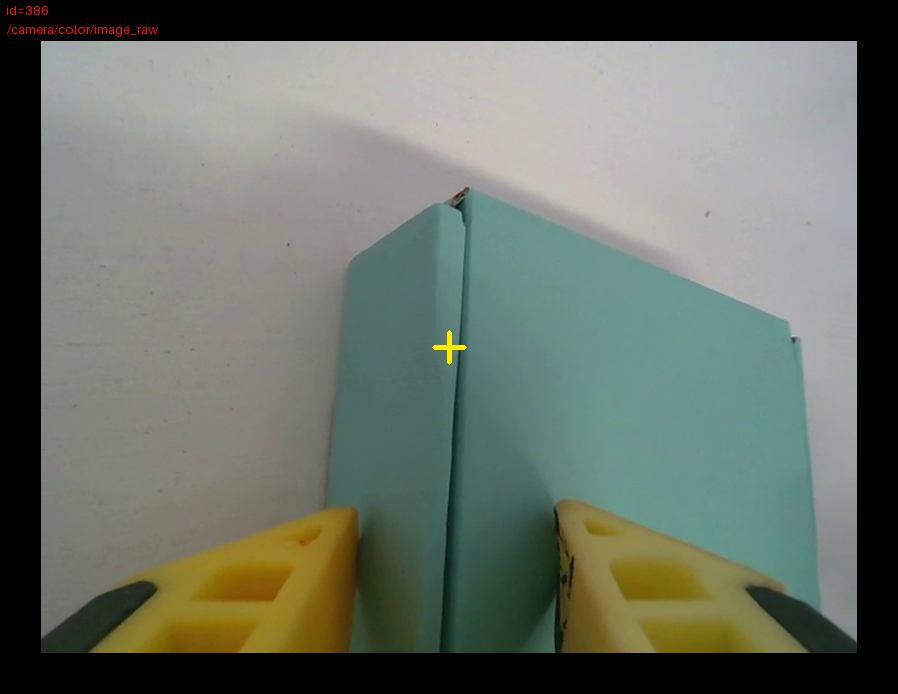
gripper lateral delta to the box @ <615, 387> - right 0.04 m
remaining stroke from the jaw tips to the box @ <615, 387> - 0.03 m
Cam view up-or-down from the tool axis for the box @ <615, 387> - up
